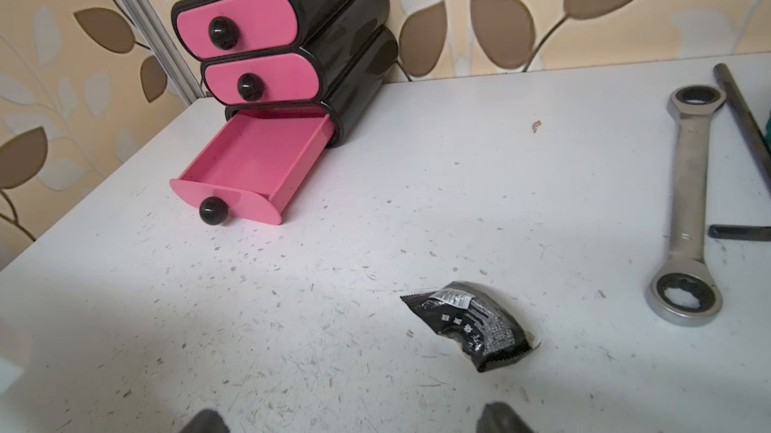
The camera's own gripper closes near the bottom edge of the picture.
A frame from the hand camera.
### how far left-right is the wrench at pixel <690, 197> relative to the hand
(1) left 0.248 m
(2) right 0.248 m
(2)

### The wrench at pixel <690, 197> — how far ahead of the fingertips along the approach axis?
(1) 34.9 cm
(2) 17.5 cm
(2)

